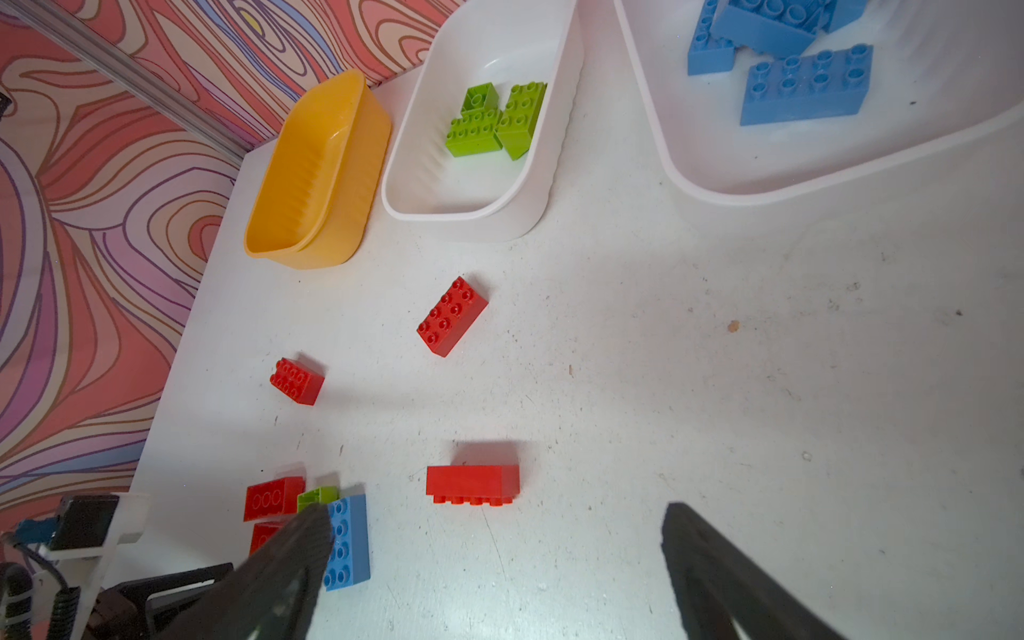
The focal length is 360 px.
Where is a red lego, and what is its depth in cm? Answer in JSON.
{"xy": [449, 318], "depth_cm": 32.1}
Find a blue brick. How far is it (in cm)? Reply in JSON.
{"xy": [712, 52], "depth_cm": 27.2}
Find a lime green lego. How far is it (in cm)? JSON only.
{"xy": [517, 125], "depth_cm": 31.3}
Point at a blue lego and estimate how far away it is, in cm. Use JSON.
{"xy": [819, 85], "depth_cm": 22.5}
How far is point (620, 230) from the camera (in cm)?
28.9
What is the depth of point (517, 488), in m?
0.263
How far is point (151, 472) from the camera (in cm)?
53.3
